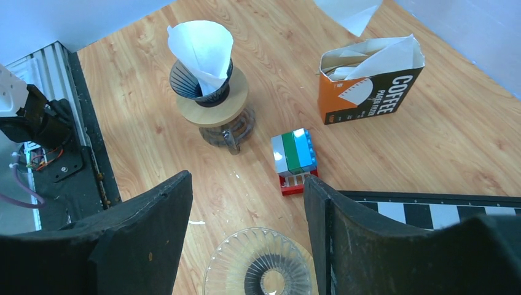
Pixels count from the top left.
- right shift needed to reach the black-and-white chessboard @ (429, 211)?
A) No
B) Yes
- B
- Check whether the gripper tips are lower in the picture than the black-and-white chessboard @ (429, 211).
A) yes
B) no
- B
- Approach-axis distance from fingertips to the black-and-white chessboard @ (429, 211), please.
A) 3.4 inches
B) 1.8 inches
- A
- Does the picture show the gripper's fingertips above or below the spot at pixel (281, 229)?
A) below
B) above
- B
